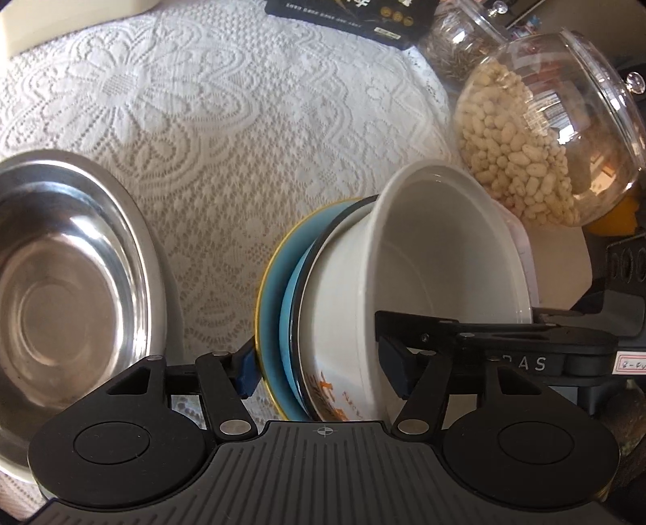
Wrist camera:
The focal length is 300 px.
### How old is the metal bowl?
Can't tell from the photo.

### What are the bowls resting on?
They are resting on a white, lace-like tablecloth.

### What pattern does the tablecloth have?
It has a raised, lacy floral pattern.

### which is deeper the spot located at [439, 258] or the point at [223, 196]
I think the point at [223, 196].

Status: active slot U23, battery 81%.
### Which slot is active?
The active slot is U23.

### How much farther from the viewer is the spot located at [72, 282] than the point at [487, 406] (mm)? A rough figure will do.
It's 80mm farther away.

